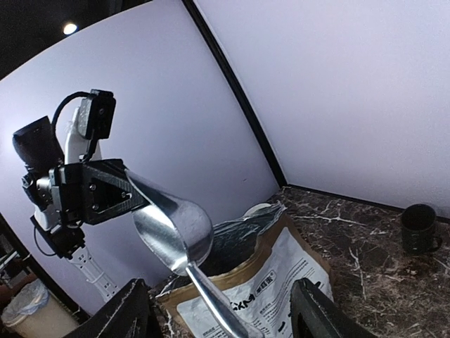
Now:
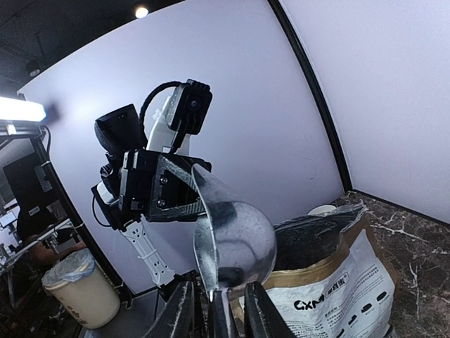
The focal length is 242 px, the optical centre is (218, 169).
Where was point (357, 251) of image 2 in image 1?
[281, 249]
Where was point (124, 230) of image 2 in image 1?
[70, 257]
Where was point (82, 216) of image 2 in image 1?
[27, 247]
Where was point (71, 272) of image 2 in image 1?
[27, 305]
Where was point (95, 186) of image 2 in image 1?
[33, 216]
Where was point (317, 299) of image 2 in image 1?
[247, 299]
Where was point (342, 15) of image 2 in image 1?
[259, 19]
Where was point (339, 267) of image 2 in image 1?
[262, 267]
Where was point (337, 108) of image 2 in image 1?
[262, 109]
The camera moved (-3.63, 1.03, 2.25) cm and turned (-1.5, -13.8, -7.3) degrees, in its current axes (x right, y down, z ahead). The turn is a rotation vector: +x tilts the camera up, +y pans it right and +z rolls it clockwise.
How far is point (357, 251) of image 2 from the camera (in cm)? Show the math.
Match in image 1: (281, 249)
Lens distortion: too large to triangulate
Depth ~ 27.4 cm
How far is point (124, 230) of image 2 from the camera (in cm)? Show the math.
Match in image 1: (70, 257)
Lens distortion: too large to triangulate
Depth ~ 57.5 cm
